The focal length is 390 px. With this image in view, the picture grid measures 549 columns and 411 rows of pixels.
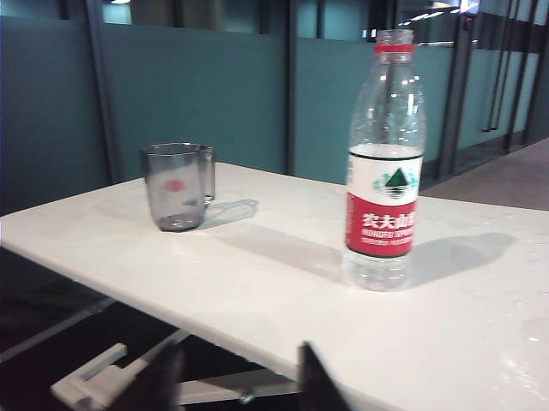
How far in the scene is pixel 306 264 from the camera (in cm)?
43.0

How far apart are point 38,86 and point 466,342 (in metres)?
1.47

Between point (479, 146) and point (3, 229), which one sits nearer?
point (3, 229)

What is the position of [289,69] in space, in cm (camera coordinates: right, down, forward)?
(5.8, -77.3, 224.2)

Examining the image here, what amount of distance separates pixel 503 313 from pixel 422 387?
0.13 meters

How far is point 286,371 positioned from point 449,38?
4016mm

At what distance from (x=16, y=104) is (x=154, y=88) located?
509 millimetres

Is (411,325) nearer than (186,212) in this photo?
Yes

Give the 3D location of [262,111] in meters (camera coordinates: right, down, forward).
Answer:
(-0.091, -0.513, 2.158)

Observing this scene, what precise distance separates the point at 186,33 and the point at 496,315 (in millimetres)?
1686

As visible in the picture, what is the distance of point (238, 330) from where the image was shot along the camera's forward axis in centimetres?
32.0

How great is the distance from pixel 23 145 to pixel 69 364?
0.89 metres

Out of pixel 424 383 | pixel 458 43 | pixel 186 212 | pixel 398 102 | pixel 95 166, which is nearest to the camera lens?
pixel 424 383

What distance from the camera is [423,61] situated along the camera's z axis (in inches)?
129.85

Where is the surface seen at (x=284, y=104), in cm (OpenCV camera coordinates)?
(2.9, -58.7, 227.9)

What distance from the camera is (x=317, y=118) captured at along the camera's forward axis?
8.507 ft

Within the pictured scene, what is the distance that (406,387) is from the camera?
264 mm

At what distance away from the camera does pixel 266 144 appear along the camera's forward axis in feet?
7.37

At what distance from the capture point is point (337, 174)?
9.619ft

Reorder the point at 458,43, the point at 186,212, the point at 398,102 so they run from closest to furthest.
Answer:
the point at 398,102, the point at 186,212, the point at 458,43

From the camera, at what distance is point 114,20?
4.856 ft

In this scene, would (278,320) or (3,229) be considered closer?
(278,320)

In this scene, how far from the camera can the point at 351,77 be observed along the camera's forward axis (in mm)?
2751
